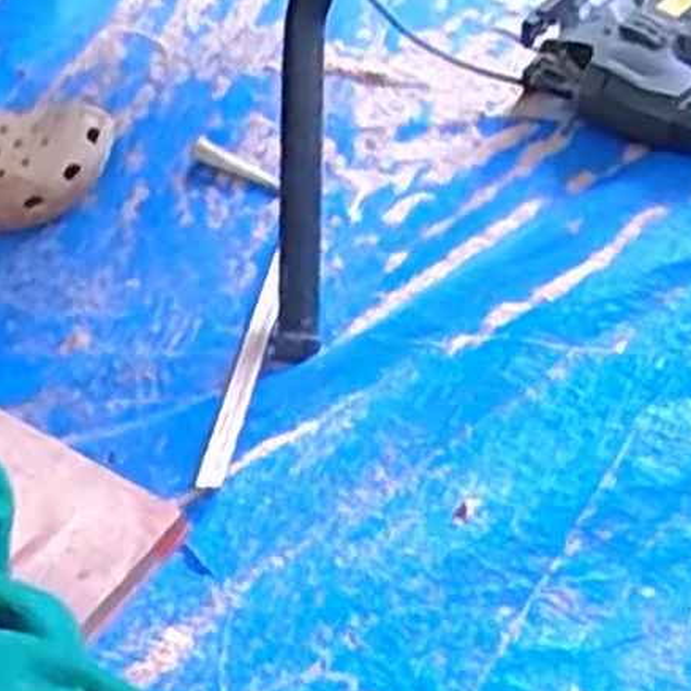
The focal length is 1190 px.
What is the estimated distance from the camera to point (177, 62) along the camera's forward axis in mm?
1219

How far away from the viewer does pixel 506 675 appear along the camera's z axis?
69.9 cm

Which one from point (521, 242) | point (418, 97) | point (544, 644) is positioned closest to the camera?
point (544, 644)

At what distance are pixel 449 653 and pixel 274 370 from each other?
266 millimetres

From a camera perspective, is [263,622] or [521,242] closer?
[263,622]

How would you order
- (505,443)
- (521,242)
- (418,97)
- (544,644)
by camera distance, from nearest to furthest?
(544,644)
(505,443)
(521,242)
(418,97)

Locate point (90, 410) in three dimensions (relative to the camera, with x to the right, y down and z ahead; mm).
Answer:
(-186, 48, 889)

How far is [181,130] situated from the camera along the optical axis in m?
1.116

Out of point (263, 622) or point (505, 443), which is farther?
point (505, 443)

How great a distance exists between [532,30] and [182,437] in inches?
19.89

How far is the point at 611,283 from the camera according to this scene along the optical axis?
908 millimetres

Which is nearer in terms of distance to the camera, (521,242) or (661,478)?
(661,478)

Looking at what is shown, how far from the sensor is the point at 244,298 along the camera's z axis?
0.971 m

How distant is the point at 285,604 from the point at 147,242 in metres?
0.387

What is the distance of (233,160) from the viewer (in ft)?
3.514

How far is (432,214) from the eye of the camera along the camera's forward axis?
39.46 inches

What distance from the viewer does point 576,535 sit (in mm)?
752

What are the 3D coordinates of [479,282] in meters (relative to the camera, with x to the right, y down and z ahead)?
(0.106, -0.050, 0.934)

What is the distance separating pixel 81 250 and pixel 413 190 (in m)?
0.286

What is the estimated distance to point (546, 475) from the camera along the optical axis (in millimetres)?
791

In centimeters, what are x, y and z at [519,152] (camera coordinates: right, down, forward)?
(15.5, -17.1, 105.5)

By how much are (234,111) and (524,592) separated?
0.588 m

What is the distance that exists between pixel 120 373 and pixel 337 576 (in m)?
0.263
